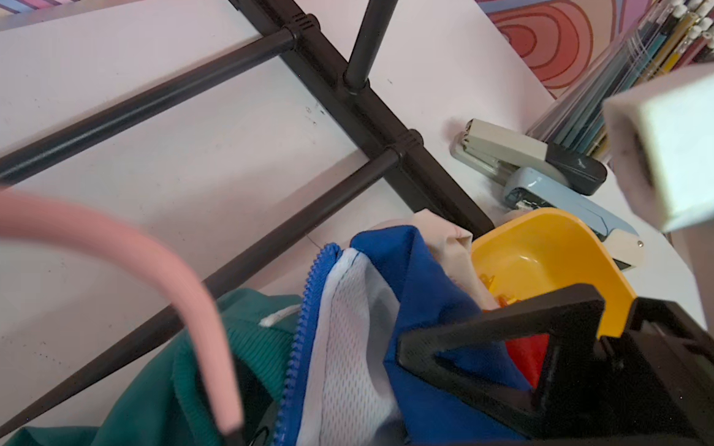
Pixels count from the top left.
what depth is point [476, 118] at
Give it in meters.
About 0.45 meters from the camera.

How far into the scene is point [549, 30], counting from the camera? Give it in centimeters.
59 centimeters.

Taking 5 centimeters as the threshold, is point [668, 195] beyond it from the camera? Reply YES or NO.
YES

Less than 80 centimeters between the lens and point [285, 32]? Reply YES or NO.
YES

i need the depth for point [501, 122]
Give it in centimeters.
Roughly 51 centimeters.

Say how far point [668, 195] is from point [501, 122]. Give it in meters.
Looks like 0.43 meters.

